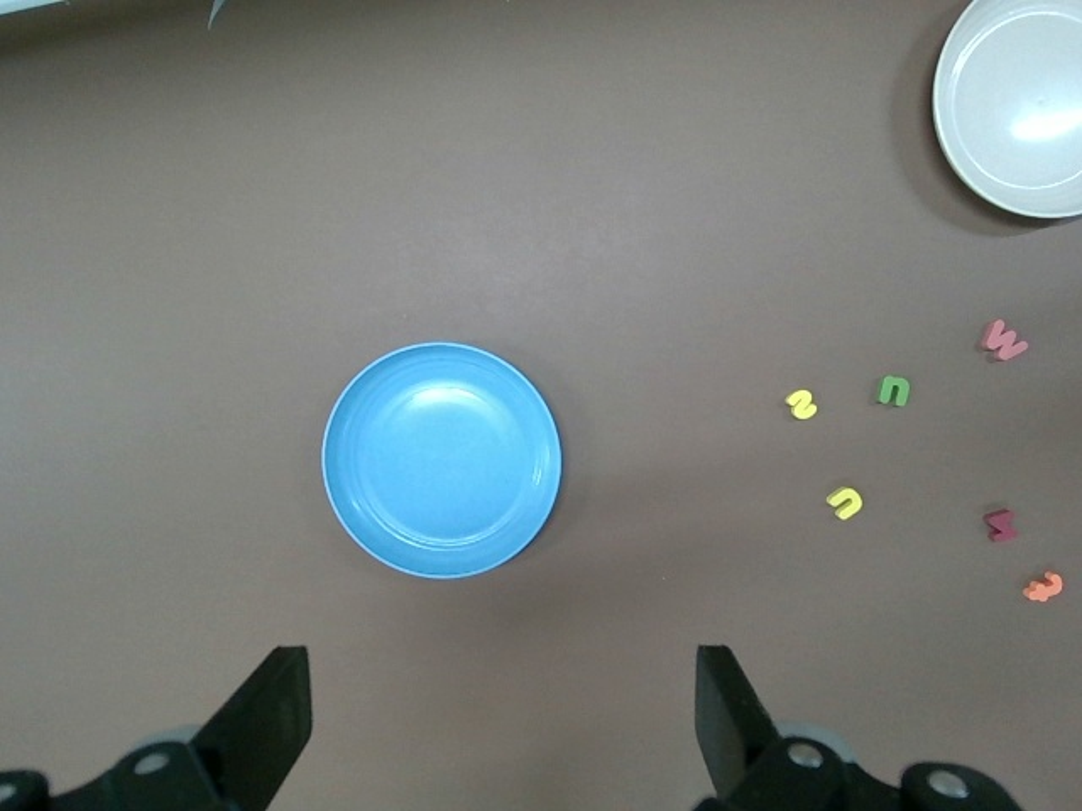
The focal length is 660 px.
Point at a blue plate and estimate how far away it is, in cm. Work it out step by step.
Position in the image: (442, 440)
Endpoints: (323, 460), (560, 460)
Size in pixels = 560 - 323 = 237 px
Real size: about 19.8 cm
Depth = focal length * real size / size in pixels = 660 * 19.8 / 237 = 55.1 cm
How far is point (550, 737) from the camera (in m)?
0.59
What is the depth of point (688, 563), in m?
0.57
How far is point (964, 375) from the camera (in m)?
0.56
